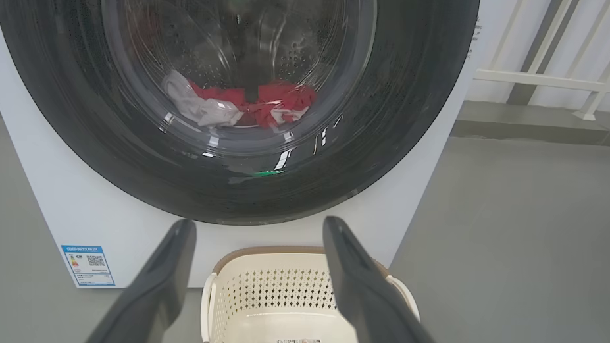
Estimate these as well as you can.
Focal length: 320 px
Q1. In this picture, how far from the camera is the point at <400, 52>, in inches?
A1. 15 in

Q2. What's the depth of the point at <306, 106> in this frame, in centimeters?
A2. 49 cm

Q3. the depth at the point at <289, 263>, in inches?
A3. 22 in

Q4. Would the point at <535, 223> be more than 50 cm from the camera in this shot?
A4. yes

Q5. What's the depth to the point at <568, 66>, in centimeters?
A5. 153 cm

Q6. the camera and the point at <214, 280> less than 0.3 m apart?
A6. no

